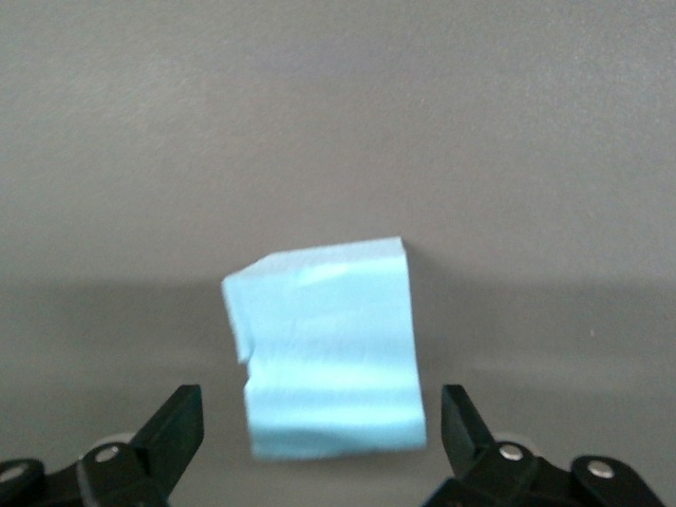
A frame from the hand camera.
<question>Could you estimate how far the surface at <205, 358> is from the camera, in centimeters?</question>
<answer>It's roughly 18.6 cm from the lens.</answer>
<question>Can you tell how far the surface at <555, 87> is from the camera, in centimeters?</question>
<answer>The surface at <555, 87> sits about 16.2 cm away.</answer>
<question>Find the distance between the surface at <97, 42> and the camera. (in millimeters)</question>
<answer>Around 169 mm.</answer>
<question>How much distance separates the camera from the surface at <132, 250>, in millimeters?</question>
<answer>Roughly 181 mm.</answer>
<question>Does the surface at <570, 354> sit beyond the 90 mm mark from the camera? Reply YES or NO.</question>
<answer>YES.</answer>
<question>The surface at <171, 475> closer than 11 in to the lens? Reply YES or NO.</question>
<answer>YES.</answer>
